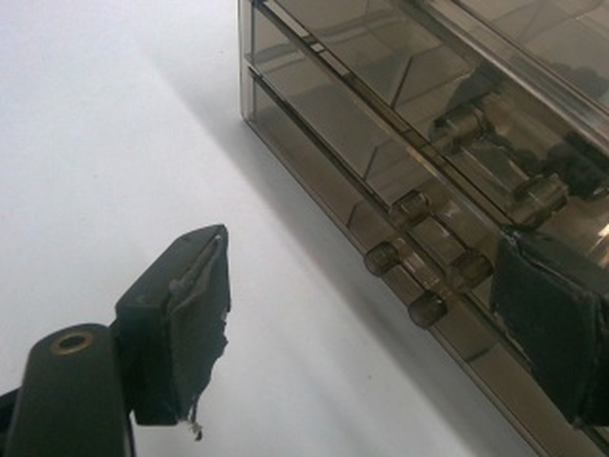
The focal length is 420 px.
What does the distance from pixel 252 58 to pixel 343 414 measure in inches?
5.69

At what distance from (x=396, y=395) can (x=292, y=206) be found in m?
0.090

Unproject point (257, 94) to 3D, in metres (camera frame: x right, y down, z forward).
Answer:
(-0.021, -0.060, 0.185)

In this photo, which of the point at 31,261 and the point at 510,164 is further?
the point at 31,261

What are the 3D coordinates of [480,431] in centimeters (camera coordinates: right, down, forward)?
(6.4, 7.4, 14.7)

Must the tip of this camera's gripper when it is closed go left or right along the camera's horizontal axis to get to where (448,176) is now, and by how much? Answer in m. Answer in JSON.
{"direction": "right", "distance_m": 0.026}

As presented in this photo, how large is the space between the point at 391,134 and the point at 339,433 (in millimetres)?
104

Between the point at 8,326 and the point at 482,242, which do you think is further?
the point at 8,326

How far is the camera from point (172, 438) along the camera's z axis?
140mm

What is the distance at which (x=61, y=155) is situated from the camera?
0.633 ft

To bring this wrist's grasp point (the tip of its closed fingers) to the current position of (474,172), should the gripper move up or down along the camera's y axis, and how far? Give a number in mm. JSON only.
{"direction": "up", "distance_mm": 21}

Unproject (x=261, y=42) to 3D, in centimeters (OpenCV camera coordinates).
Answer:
(-1.7, -7.3, 16.2)

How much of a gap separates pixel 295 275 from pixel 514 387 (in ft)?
0.297

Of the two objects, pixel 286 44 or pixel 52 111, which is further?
pixel 52 111

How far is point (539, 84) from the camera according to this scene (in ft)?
0.283

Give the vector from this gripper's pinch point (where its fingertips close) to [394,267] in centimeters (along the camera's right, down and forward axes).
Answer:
(2.0, 0.9, 4.7)

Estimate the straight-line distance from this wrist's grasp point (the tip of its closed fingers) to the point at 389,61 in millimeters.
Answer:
56

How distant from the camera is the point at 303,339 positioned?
16.0 cm

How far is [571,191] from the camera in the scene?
0.090m

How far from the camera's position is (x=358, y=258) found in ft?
0.588

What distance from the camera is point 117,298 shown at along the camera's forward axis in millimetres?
162

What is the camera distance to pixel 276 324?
162 mm

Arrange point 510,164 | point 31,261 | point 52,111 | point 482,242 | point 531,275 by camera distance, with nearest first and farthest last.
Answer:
point 531,275 → point 510,164 → point 482,242 → point 31,261 → point 52,111

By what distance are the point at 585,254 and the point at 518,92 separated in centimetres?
3.8

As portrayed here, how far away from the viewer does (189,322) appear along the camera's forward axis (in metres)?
0.075

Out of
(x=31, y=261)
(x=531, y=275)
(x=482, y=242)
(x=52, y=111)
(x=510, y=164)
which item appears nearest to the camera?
(x=531, y=275)

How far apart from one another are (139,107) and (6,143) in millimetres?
60
